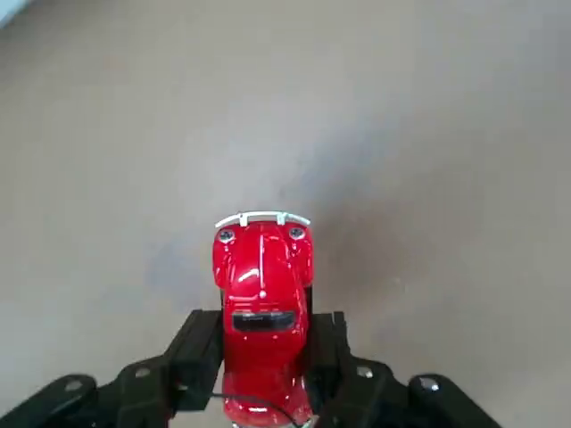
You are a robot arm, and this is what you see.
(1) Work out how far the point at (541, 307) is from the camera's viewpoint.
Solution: Roughly 37.4 centimetres
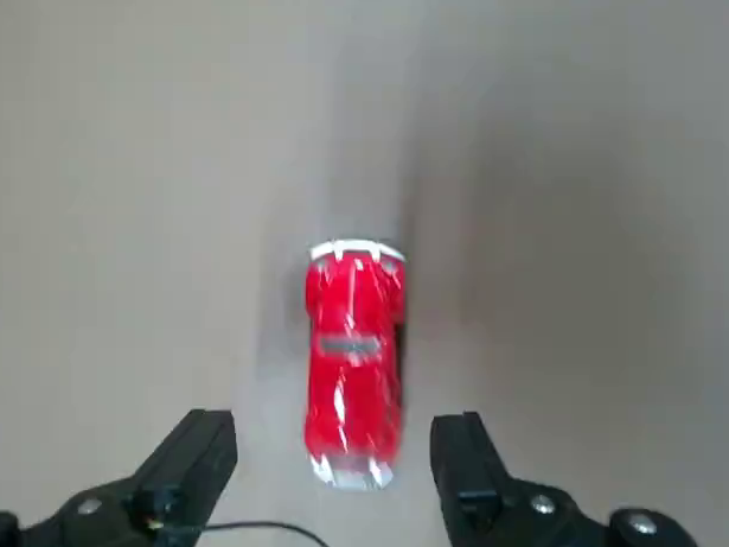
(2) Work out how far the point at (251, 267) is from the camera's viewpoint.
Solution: Roughly 22.2 centimetres
